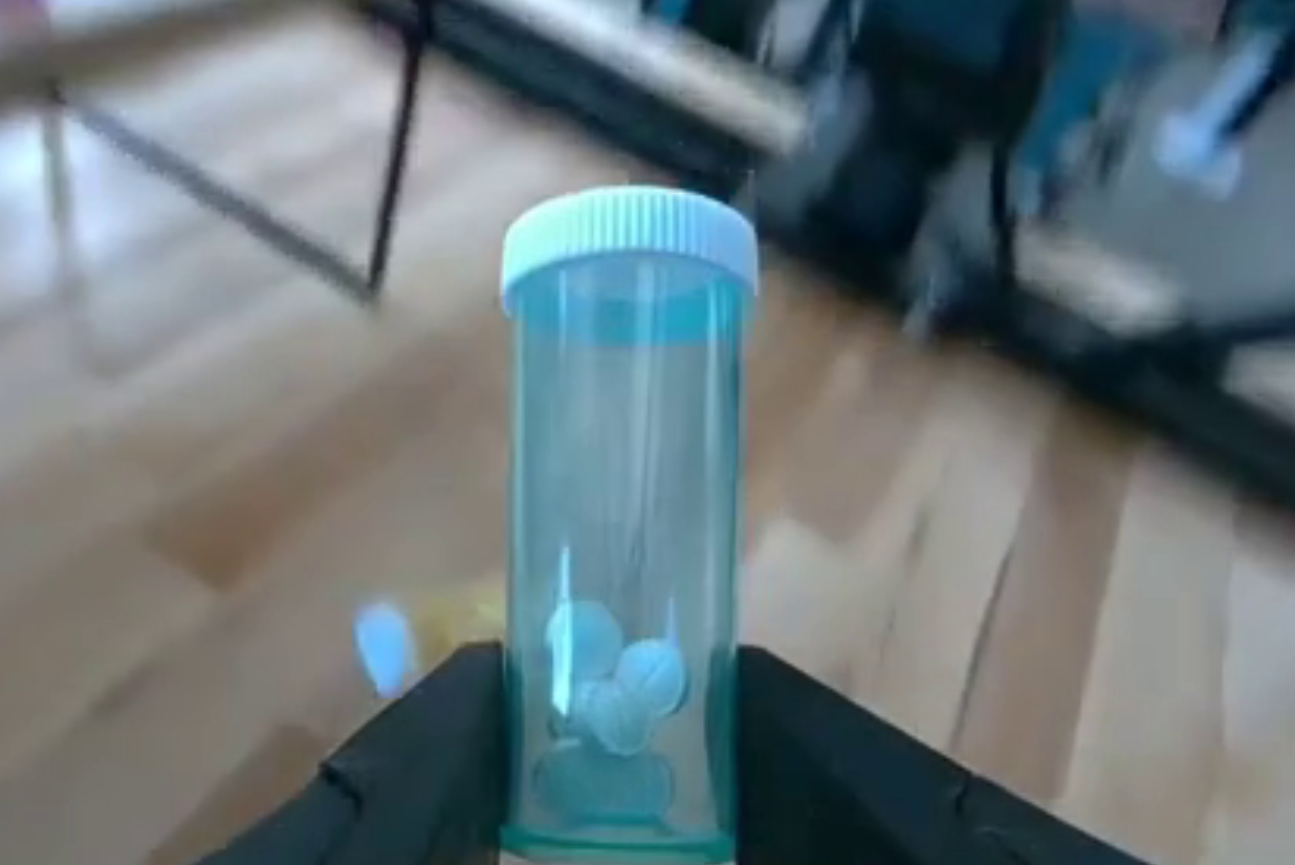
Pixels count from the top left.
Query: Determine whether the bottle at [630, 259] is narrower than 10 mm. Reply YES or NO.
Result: NO
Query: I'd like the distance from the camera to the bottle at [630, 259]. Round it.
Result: I'd say 0.10 m.
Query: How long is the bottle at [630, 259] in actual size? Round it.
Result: Roughly 0.06 m at its longest.
